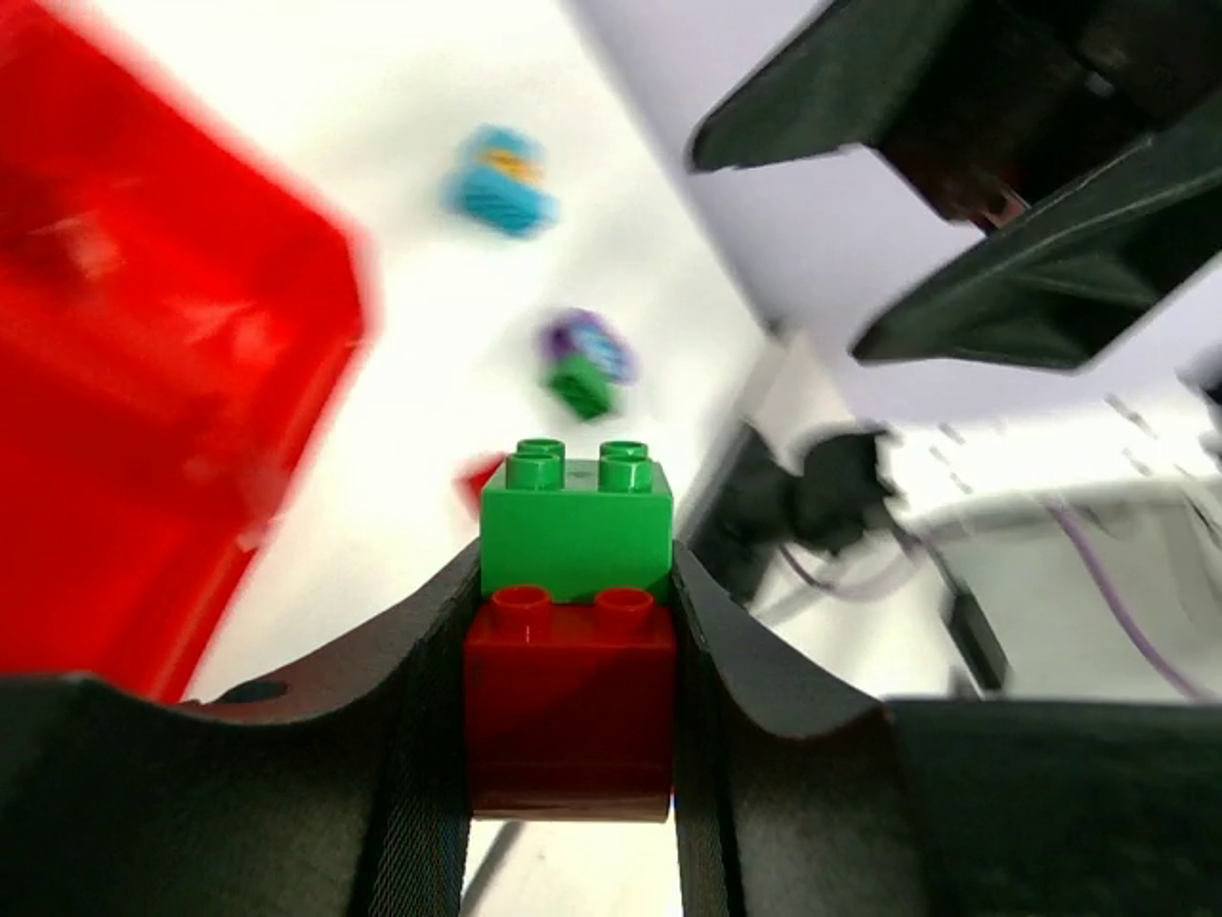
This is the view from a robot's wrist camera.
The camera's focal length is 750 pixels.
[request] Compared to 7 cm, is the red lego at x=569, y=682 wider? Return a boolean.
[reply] False
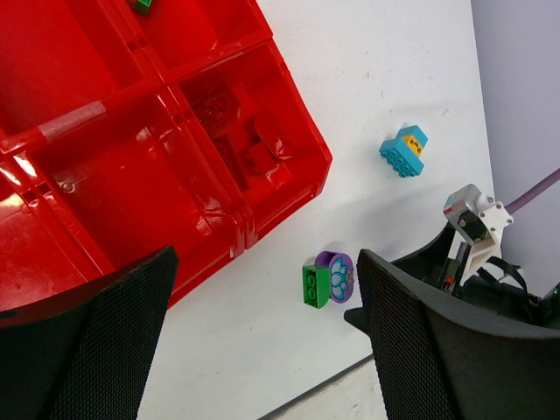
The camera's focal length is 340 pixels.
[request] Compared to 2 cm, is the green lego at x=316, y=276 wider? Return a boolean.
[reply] True
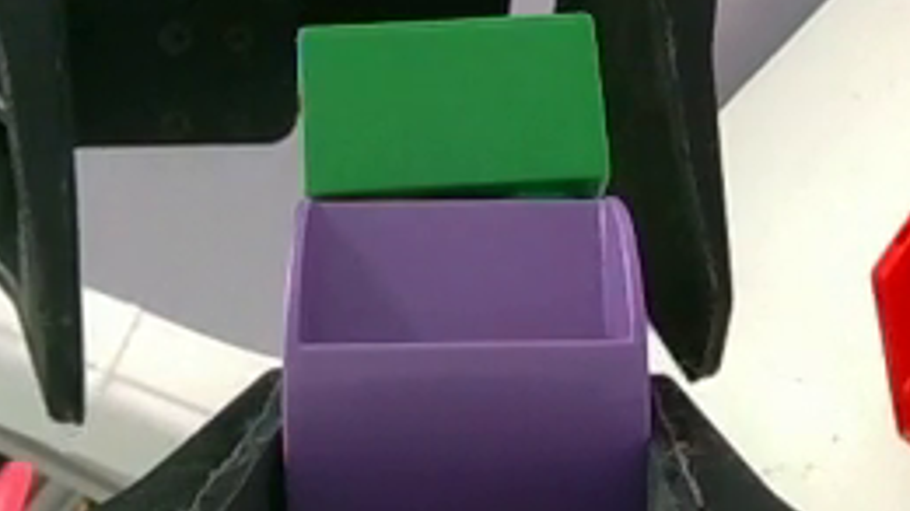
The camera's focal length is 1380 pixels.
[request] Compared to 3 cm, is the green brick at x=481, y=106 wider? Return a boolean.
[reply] False
